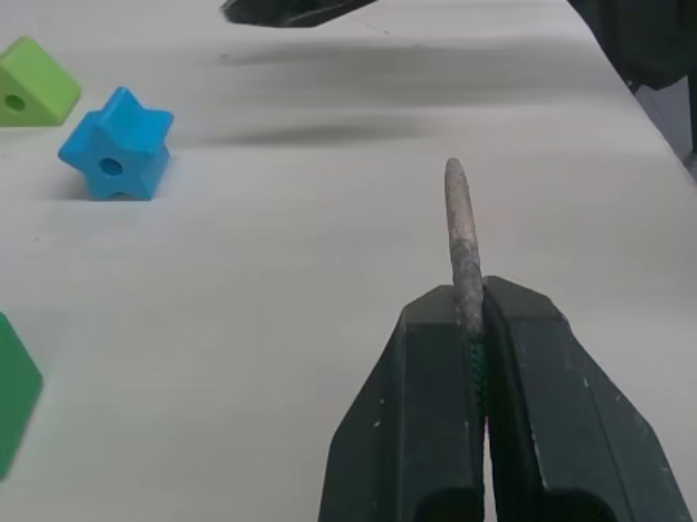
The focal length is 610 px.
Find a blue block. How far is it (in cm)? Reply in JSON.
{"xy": [116, 147], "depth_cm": 20.9}
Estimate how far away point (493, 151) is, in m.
0.254
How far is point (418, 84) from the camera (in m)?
0.298
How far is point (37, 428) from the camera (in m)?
0.152
